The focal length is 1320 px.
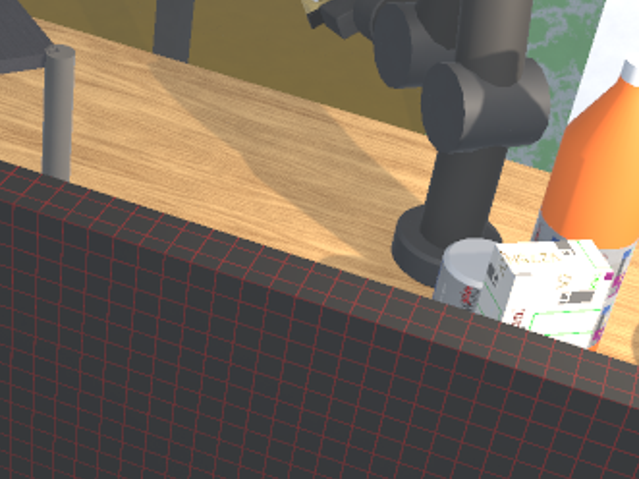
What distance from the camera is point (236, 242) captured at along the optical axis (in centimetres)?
42.6

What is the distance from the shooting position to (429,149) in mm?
1507

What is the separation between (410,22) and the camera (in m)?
1.264

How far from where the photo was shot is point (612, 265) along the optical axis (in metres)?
1.134

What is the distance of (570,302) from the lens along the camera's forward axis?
1.074 metres

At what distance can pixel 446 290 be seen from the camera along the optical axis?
3.781 feet

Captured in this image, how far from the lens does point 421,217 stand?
1.313 m

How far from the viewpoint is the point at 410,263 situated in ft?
4.247

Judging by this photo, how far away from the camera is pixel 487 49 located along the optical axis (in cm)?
118.0

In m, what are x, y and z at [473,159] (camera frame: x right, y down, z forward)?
(0.143, -0.074, 1.230)
